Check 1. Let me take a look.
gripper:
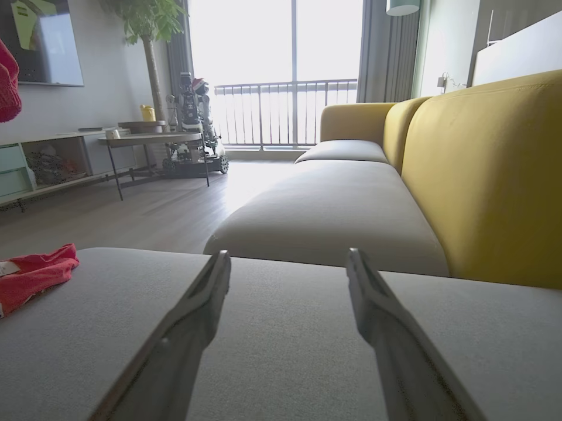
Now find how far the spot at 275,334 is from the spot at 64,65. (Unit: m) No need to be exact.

2.90 metres

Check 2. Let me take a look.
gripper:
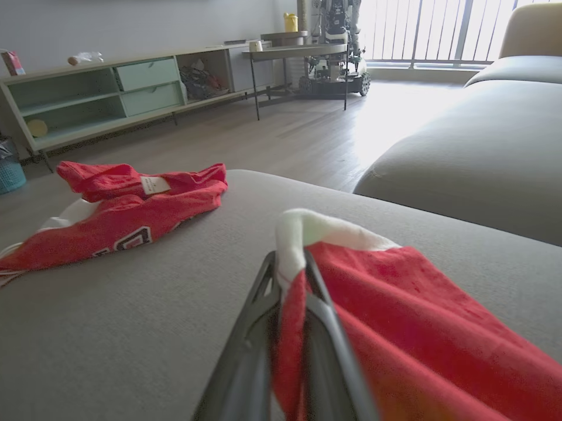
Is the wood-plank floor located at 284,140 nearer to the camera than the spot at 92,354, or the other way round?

the spot at 92,354

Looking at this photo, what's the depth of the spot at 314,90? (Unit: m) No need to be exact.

2.62 metres

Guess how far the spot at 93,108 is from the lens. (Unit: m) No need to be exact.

1.92 metres

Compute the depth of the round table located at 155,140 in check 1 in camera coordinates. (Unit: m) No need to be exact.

2.20 metres

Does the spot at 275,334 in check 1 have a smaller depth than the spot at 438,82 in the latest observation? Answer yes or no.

yes

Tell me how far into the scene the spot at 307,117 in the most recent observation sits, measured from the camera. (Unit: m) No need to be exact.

2.10 metres

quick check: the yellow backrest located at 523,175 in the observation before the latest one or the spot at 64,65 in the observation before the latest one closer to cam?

the yellow backrest located at 523,175 in the observation before the latest one

